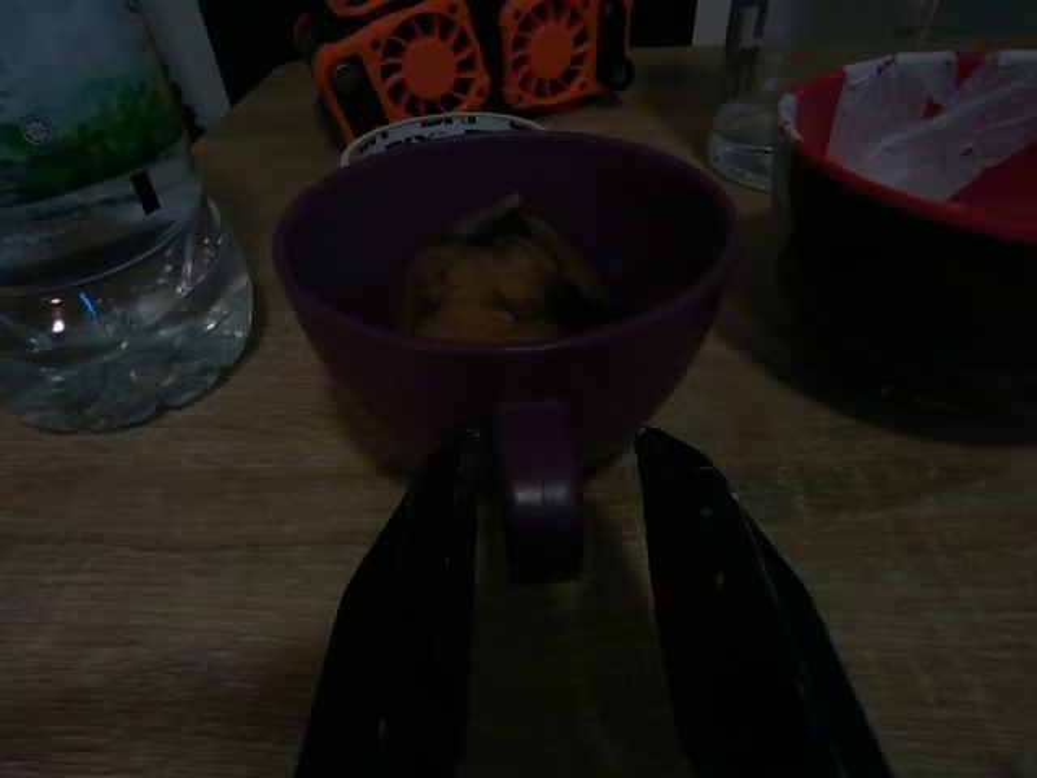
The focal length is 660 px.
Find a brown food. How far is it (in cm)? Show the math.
Pixel: (496, 284)
Endpoints: (412, 267), (588, 267)
Apparent size = 588 - 412 = 176 px
Physical size ≈ 4.6 cm
Depth = focal length * physical size / apparent size = 660 * 4.6 / 176 = 17.2 cm
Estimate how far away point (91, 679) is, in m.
0.129
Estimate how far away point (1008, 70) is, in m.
0.191
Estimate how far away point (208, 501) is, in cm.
16.2
